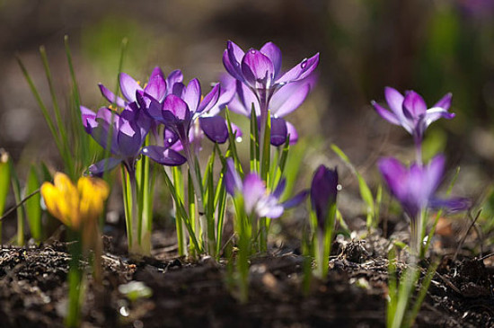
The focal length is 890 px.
A grasp on the yellow crocus flower at (74,199) requires a jaw opening of about 3cm.
To grasp the purple crocus flower at (264,71), the gripper must open about 5cm.
Going by longest dimension, the larger of the flower stem at (197,190) and the purple flower cluster at (198,108) is the purple flower cluster.
Between the purple crocus flower at (264,71) and the green leaf at (33,205), the distance is 20cm.
The longest visible dimension of the green leaf at (33,205) is 5cm.
